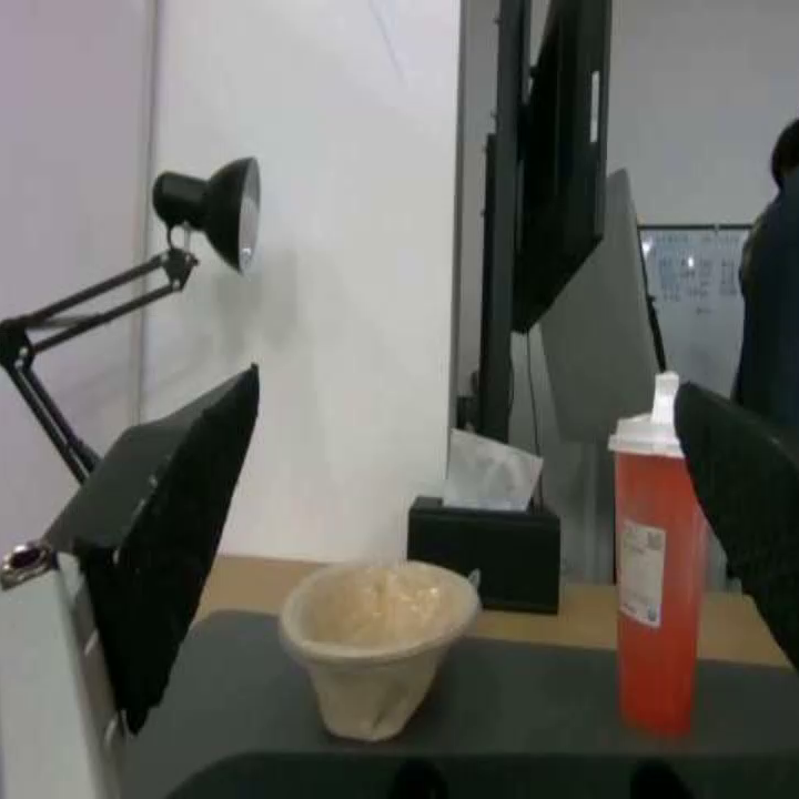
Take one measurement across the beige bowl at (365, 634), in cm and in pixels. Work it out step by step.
Real size ~ 12.7 cm
Edges: (294, 589), (432, 677)
Size in the image = sqrt((432 - 294)**2 + (677 - 589)**2) = 164 px
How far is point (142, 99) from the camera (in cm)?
92.7
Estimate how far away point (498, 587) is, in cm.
69.6
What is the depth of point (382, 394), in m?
0.889
